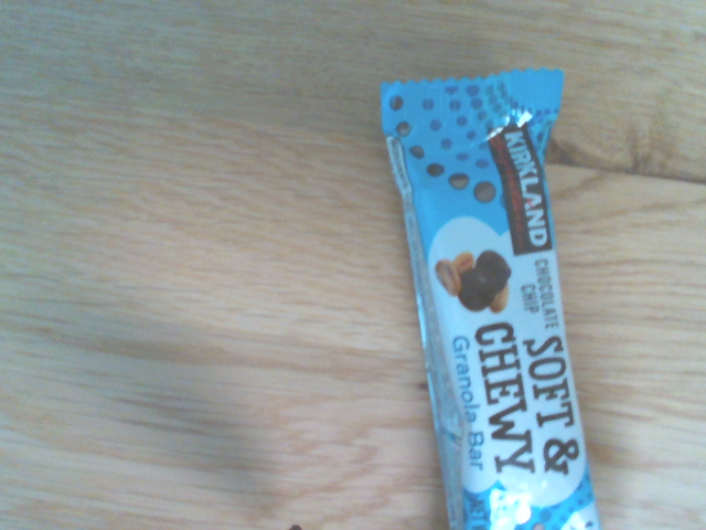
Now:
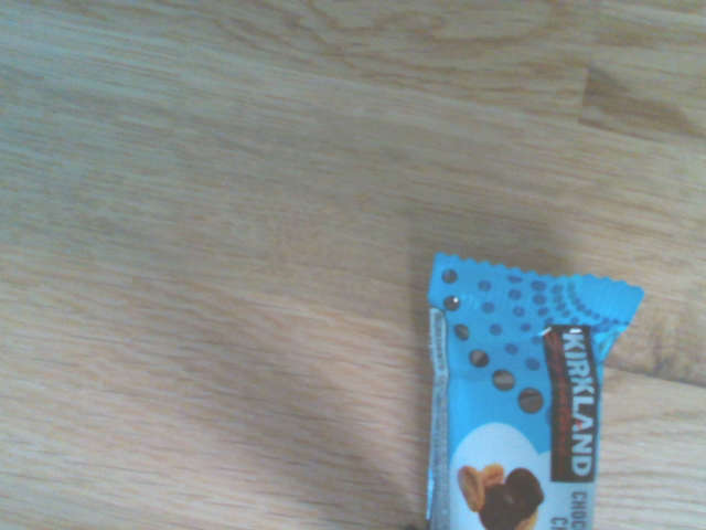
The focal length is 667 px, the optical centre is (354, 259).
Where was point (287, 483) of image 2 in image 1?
[315, 291]
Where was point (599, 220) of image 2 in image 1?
[574, 40]
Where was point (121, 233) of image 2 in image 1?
[154, 81]
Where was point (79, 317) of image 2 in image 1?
[123, 157]
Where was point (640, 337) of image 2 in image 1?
[619, 139]
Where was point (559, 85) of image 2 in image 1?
out of view
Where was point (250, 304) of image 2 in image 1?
[272, 137]
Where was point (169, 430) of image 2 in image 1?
[208, 251]
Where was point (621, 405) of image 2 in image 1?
[605, 202]
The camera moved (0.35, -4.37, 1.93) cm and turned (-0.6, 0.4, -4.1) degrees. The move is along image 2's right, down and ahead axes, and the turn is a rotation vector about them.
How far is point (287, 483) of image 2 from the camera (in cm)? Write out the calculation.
Match in image 1: (315, 291)
Lens distortion: small
Without the rotation = (315, 291) rotated by (0.6, -0.4, 4.1) degrees = (308, 281)
Disparity in y = 281 − 483 = -202 px
Pixels from centre = 281 − 259 = 22 px
Depth = (focal length × move down − pixels from centre × move ahead) ÷ disparity = (667 × (-4.37) − 22 × 1.93) ÷ (-202) = (-2914.79 − 42.46) ÷ (-202) = -2957.25 ÷ (-202) = 14.6 cm
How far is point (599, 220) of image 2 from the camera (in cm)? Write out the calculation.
Match in image 1: (574, 40)
Lens distortion: small
Without the rotation = (574, 40) rotated by (0.6, -0.4, 4.1) degrees = (585, 49)
Disparity in y = 49 − 220 = -171 px
Pixels from centre = 49 − 259 = -210 px
Depth = (focal length × move down − pixels from centre × move ahead) ÷ disparity = (667 × (-4.37) − (-210) × 1.93) ÷ (-171) = (-2914.79 − (-405.3)) ÷ (-171) = -2509.49 ÷ (-171) = 14.7 cm
